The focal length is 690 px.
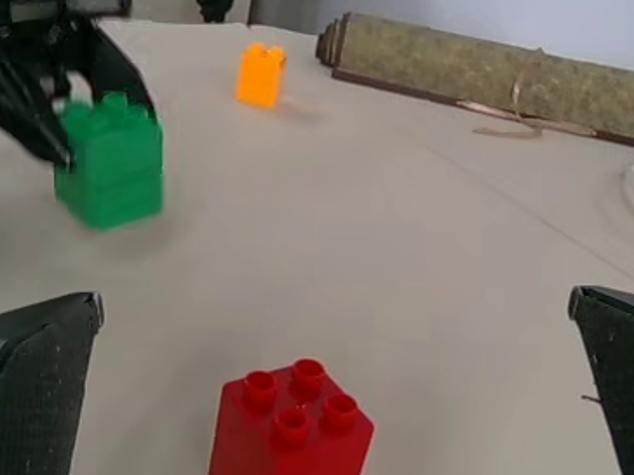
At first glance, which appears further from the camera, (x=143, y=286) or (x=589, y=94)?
(x=589, y=94)

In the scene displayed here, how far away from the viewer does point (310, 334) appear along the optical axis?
28.6cm

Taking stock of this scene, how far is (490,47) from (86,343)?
2.272 ft

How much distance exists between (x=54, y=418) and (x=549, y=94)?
0.695 metres

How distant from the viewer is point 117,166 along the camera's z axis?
305mm

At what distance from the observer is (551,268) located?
38.4cm

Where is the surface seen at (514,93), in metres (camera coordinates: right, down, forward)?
(0.200, -0.146, 0.702)

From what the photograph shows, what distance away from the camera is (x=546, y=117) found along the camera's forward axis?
70.0 cm

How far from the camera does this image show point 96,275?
0.299 metres

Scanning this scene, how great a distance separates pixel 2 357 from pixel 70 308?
20mm

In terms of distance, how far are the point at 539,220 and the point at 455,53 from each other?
0.315 metres

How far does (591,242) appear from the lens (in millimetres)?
428

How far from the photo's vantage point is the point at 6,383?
0.070m

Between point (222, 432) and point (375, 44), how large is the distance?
57.7 centimetres

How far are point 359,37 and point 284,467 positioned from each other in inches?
23.58

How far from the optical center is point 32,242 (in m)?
0.314

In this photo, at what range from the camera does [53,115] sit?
29.1 cm

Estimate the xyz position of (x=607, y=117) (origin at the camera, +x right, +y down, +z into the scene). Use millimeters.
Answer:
(292, -121, 698)

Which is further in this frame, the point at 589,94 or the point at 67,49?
the point at 589,94

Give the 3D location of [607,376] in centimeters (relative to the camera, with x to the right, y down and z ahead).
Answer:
(4.0, 1.9, 9.4)
